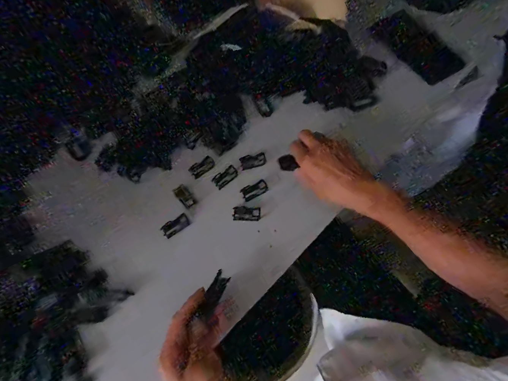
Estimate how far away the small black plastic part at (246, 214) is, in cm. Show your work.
Edge pixels: (232, 215), (261, 215)
Physical span ≈ 4.1 cm
Span in pixels = 261 - 232 = 29 px
Focal length ≈ 290 px
Distance = focal length * physical span / span in pixels = 290 * 4.1 / 29 = 41.0 cm
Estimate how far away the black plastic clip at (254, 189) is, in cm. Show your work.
Edge pixels: (242, 196), (267, 184)
Physical span ≈ 4.0 cm
Span in pixels = sqrt((267 - 242)^2 + (196 - 184)^2) = 28 px
Distance = focal length * physical span / span in pixels = 290 * 4.0 / 28 = 41.4 cm
